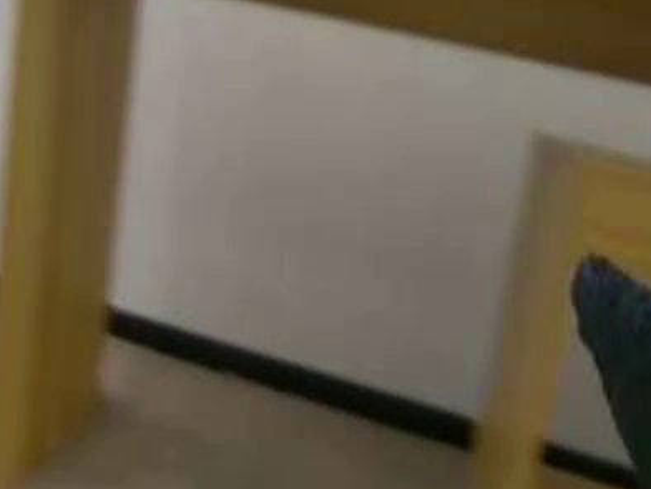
**Is point (160, 428) out past 3 meters from the camera? Return a boolean.**
False

**Which lies at the greater depth: point (178, 258) or point (444, 40)?**
Point (178, 258).

**Please report the distance between the lens and point (168, 158). In m, please.**
1.64 meters.

**How far is it from point (178, 258) over to point (168, 158), in m?**
0.16 meters.

**Please report the distance between the lens and point (344, 331). In m, please.**
1.62 meters.

**How far away from the viewer does point (484, 345) sit, in m?**
1.59 meters.

